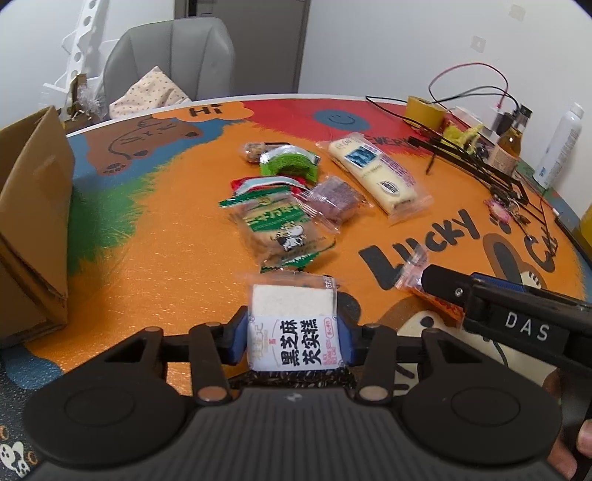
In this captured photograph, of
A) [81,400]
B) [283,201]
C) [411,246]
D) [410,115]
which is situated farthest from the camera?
[410,115]

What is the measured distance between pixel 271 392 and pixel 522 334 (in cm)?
9.4

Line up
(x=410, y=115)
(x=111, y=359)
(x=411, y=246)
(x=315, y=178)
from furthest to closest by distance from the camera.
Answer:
1. (x=410, y=115)
2. (x=315, y=178)
3. (x=411, y=246)
4. (x=111, y=359)

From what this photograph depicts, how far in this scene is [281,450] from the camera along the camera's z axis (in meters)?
0.042

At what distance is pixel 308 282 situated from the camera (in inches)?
6.12

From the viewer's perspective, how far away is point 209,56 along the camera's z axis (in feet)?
2.452

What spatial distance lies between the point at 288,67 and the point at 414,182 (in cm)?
189.6

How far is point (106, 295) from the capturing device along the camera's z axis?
6.54 inches

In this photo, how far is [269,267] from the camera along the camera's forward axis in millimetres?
187

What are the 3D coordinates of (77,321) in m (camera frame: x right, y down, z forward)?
(-0.154, 0.053, 0.147)

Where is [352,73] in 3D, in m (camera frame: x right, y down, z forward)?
(0.308, -0.909, 1.210)

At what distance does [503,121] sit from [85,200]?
0.826 metres

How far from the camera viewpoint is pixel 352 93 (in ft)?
4.138

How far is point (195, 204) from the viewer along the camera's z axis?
239 millimetres

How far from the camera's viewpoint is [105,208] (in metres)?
0.224

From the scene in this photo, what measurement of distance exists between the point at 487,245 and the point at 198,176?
0.323 m

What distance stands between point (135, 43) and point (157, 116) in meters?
0.668

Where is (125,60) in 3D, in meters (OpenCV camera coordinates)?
(-0.578, -0.647, 0.655)

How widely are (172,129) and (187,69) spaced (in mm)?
674

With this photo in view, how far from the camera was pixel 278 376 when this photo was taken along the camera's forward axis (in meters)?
0.118

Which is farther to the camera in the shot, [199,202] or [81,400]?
[199,202]

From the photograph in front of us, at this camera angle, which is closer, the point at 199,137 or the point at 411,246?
the point at 411,246

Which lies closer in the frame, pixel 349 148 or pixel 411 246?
pixel 411 246
